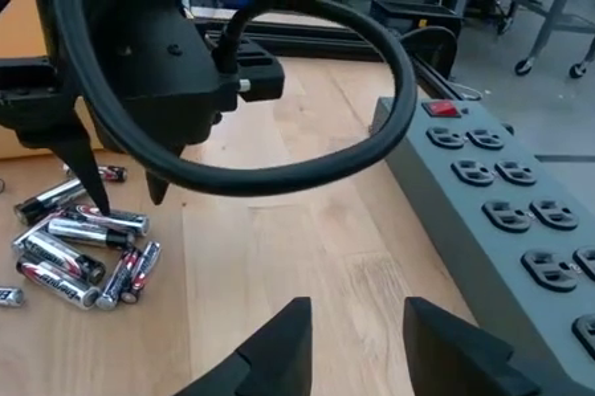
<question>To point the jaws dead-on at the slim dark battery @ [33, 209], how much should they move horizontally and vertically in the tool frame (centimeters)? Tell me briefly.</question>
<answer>Go 19.1 cm to the left and 2.0 cm down.</answer>
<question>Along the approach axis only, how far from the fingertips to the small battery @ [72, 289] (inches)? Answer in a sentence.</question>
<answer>The approach-axis offset between the TCP and the small battery @ [72, 289] is 4.3 in.</answer>
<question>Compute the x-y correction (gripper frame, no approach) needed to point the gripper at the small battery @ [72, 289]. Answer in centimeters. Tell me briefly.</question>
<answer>Go 14.3 cm to the left and 4.9 cm down.</answer>
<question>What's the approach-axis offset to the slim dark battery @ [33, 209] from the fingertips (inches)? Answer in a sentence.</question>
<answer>Moving straight along its axis, the tool tip reaches the level of the slim dark battery @ [33, 209] after 6.4 in.</answer>
